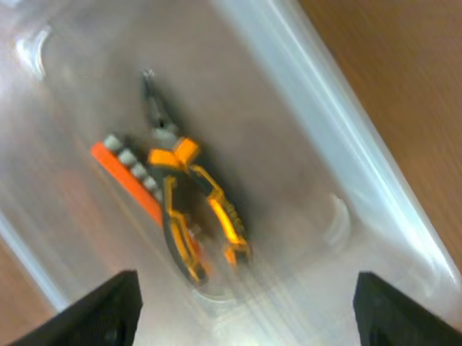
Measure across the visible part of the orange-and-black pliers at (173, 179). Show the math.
Actual size: about 6.0 cm
Edges: (140, 202), (202, 161)
Size in the image = sqrt((202 - 140)^2 + (202 - 161)^2) = 74 px
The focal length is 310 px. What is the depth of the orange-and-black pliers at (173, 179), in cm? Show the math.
Distance = focal length * actual size / size in the image = 310 * 6.0 / 74 = 25.1 cm
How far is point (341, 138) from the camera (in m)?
0.246
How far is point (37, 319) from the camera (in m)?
0.280
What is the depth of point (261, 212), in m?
0.256
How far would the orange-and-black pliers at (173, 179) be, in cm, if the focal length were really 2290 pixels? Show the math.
Distance = focal length * actual size / size in the image = 2290 * 6.0 / 74 = 185.7 cm
